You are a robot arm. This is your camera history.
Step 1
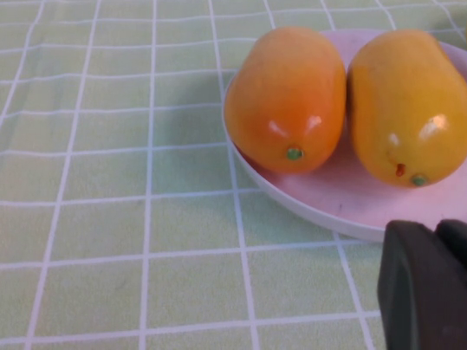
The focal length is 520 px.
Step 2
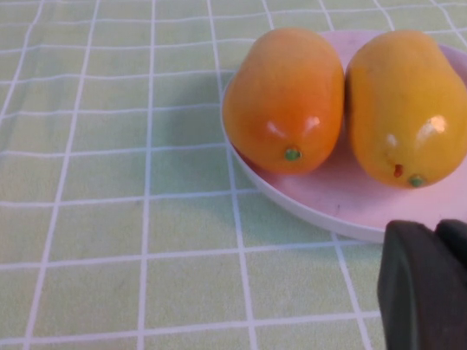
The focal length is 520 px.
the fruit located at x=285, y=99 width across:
6.5 cm
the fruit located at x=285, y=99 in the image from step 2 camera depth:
25.6 cm
